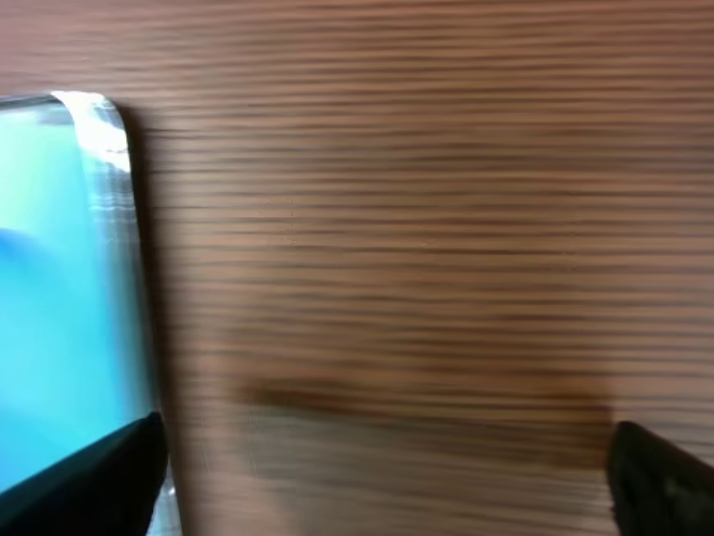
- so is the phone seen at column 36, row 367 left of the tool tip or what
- Yes.
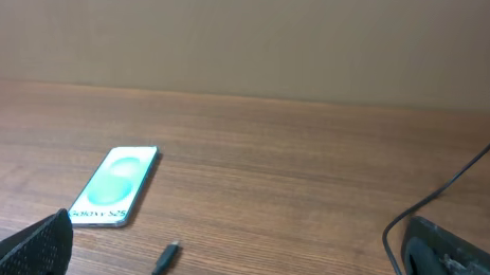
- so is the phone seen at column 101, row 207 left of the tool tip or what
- Yes.
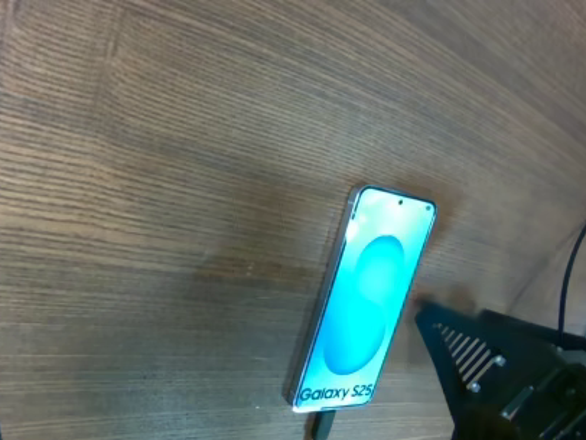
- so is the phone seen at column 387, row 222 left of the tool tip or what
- No.
